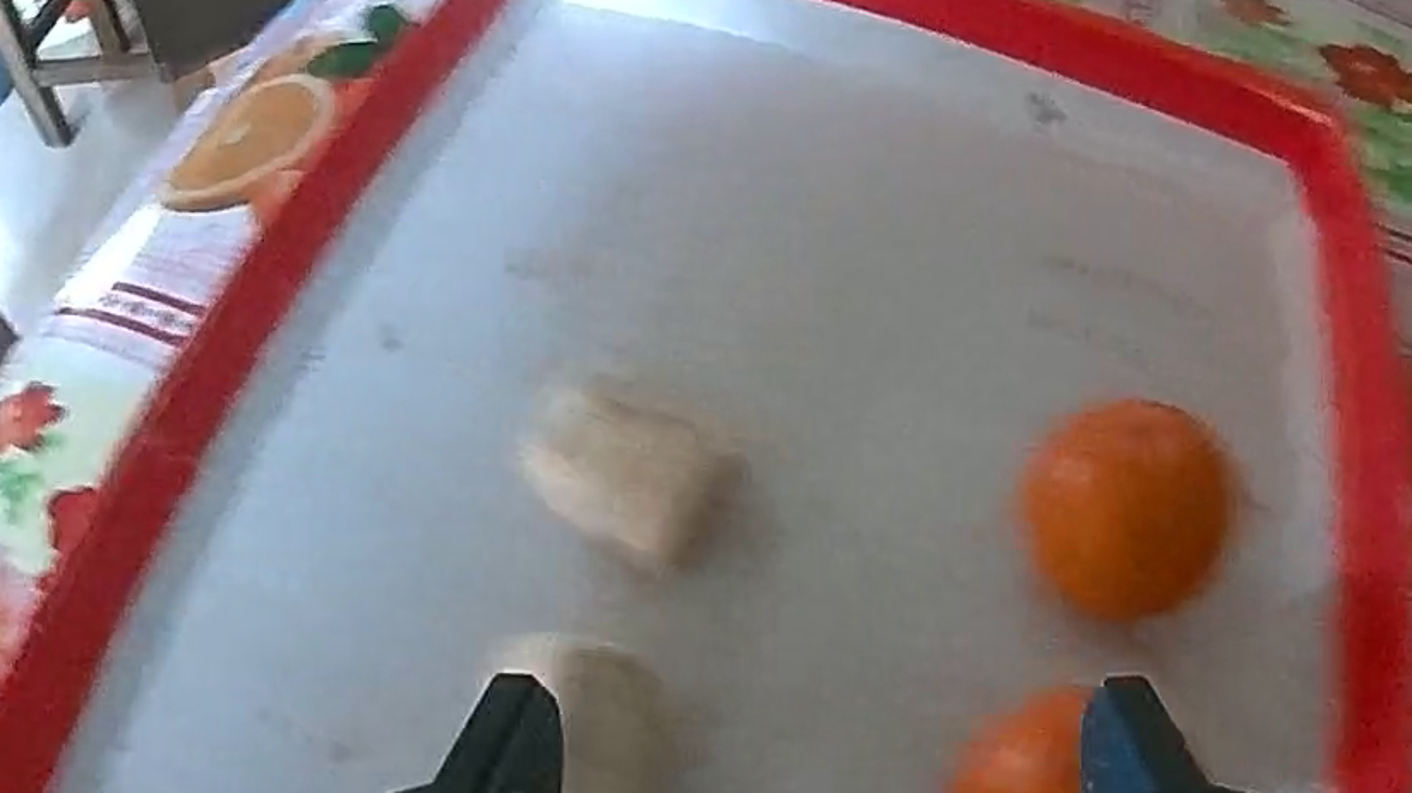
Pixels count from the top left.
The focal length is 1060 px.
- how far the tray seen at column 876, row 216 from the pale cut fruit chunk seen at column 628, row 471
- 8.7 centimetres.
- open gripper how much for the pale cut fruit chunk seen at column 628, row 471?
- 3.0 centimetres.
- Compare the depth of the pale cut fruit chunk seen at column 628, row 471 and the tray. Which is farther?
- The tray.
